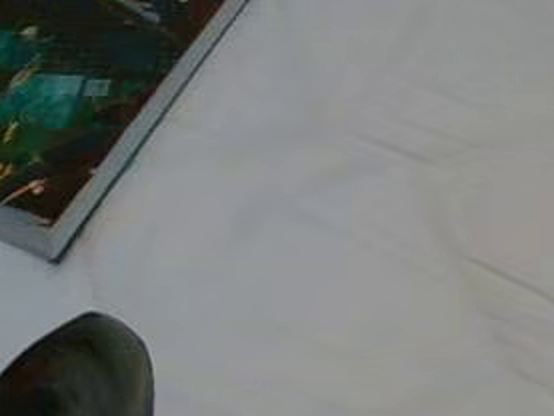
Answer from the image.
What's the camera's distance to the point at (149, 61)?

roughly 0.28m

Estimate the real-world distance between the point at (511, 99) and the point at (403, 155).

roughly 0.05m

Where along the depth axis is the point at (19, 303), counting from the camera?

roughly 0.23m

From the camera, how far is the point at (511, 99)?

roughly 0.29m

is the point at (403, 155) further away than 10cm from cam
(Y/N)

Y

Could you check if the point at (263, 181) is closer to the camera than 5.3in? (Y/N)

N

